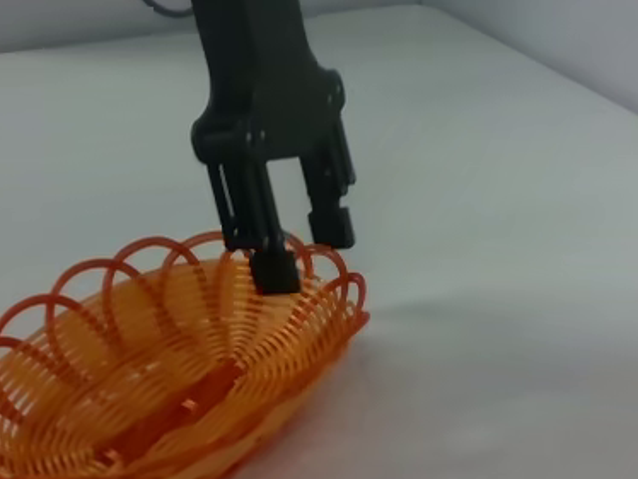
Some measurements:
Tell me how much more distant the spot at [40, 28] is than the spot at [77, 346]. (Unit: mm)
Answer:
by 422 mm
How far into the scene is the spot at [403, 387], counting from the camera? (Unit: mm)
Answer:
422 mm or so.
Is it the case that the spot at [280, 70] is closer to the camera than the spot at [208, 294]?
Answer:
yep
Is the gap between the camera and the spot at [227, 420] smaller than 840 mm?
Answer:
yep
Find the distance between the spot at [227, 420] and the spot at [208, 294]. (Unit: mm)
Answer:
That's roughly 81 mm.
